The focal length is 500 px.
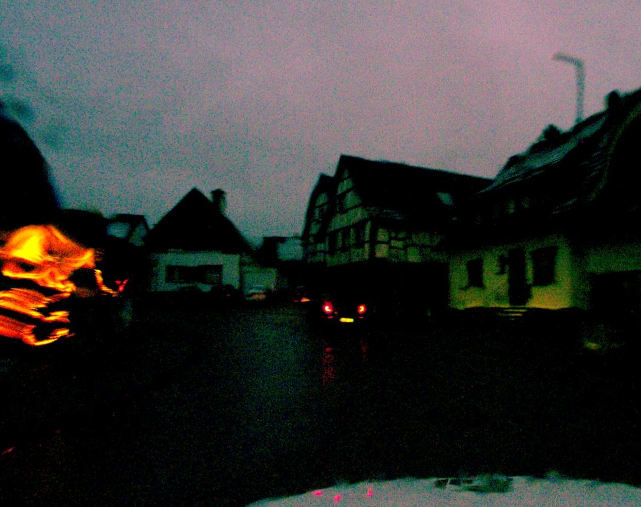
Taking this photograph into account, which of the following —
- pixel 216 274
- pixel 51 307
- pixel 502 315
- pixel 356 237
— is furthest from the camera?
pixel 216 274

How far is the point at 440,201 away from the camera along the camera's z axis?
28842 mm

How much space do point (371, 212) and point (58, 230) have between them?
14.3 meters

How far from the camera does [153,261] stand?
55.3ft

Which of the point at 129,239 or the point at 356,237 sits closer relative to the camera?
the point at 129,239

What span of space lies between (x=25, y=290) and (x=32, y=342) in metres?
1.34

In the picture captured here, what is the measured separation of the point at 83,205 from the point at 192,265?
30517mm

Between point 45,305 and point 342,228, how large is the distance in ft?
63.2

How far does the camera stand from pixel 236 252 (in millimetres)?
47708

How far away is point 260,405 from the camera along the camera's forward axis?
7.47 metres

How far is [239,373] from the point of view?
11.1m

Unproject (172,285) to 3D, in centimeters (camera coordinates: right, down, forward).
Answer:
(-1163, 280, 4745)

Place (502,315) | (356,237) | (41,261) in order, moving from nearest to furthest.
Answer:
(41,261), (502,315), (356,237)

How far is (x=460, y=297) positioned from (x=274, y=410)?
18414 mm

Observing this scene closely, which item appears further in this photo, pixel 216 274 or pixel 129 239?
pixel 216 274

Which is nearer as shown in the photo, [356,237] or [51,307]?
[51,307]

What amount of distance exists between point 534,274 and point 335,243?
1598cm

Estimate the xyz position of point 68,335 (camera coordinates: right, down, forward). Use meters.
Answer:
(-4.52, 1.58, 11.22)

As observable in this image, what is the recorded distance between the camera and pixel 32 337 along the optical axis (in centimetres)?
1238

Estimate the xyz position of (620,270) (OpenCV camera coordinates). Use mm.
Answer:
(8760, 430, 13110)

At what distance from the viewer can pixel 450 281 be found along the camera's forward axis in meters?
25.5

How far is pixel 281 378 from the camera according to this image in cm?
969

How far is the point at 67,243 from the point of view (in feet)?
51.7
